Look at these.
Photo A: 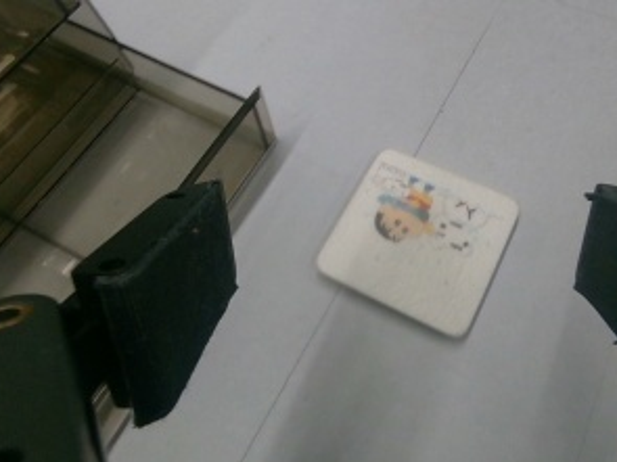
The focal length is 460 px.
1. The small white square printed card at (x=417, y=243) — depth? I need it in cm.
Close to 16.0 centimetres.
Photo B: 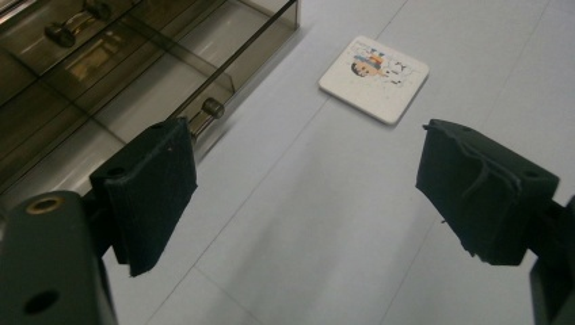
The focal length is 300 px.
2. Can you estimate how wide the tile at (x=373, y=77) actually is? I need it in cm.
I'd say 5.8 centimetres.
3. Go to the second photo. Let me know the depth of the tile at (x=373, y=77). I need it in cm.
Roughly 19.5 centimetres.
